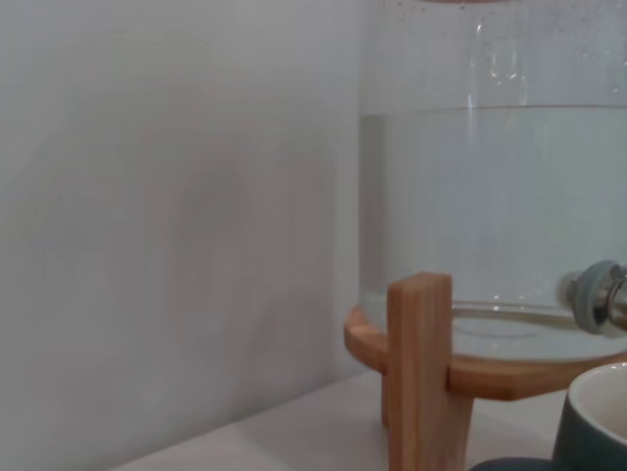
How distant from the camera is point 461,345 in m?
0.278

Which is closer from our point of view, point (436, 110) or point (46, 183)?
point (436, 110)

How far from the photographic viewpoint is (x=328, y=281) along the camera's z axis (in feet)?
1.688

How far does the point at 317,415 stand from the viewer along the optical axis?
45.5 cm

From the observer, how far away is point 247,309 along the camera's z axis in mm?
458

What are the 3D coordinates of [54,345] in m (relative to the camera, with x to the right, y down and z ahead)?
(-0.151, 0.065, 0.361)

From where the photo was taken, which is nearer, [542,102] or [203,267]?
[542,102]

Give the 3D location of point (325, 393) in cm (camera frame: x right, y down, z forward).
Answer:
(1.6, 12.9, 49.6)

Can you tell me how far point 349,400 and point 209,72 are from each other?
274 mm

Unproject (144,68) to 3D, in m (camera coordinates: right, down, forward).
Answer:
(-0.099, -0.104, 0.367)

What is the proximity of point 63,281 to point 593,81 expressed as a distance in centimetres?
30.0

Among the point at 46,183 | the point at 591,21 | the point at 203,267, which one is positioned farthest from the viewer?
the point at 203,267

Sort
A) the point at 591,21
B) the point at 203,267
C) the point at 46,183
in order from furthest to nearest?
1. the point at 203,267
2. the point at 46,183
3. the point at 591,21

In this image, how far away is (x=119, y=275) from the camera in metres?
0.381

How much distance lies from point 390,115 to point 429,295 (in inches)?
3.89

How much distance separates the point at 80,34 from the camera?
337 mm

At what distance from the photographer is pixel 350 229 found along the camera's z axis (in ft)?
1.714

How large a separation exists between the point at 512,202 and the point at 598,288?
5.1 centimetres

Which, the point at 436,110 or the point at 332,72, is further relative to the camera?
the point at 332,72

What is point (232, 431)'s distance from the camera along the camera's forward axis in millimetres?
431

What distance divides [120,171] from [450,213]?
0.205 m

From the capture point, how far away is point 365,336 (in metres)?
0.304

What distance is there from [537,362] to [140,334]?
251 mm
